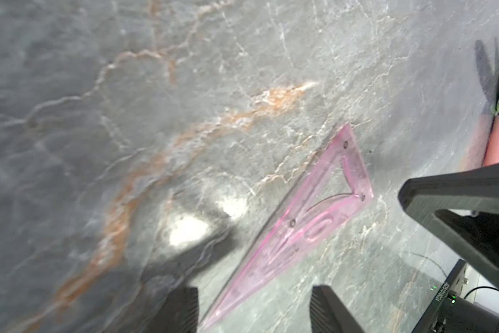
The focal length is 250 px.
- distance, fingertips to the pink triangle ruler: 5.6 centimetres
